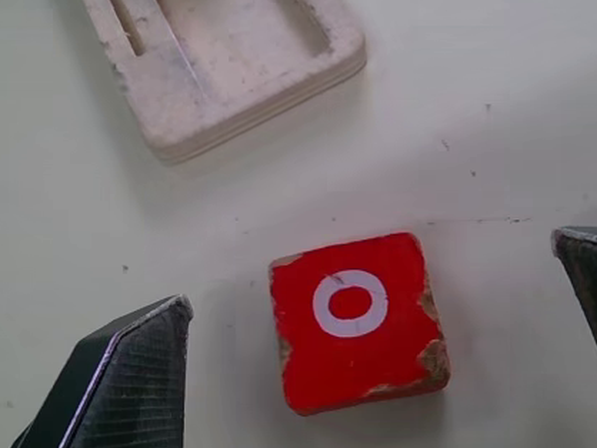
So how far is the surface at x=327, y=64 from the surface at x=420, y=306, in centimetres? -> roughly 6 centimetres
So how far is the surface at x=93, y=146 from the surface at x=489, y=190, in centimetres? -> roughly 10 centimetres
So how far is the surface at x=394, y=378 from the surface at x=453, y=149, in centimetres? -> roughly 6 centimetres
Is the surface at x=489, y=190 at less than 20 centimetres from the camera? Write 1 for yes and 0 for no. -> 1
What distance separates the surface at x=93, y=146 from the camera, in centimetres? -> roughly 15 centimetres
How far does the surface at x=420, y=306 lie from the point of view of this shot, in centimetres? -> roughly 10 centimetres
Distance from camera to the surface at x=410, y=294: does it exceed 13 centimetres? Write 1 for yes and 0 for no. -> 0
